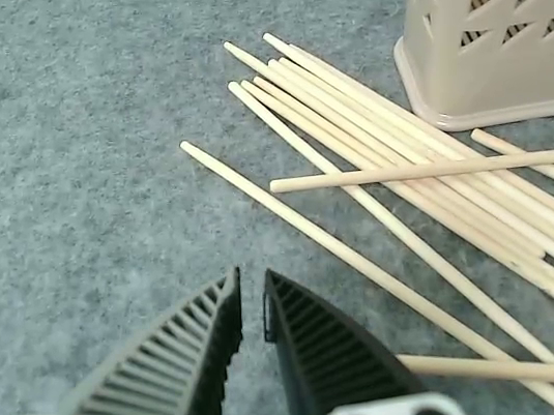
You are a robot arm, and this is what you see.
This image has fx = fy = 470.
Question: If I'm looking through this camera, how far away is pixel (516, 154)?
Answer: 7.5 inches.

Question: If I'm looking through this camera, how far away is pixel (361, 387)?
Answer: 3.3 inches.

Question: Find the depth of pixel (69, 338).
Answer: 7.2 inches.

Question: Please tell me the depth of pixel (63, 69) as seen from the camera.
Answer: 10.2 inches.

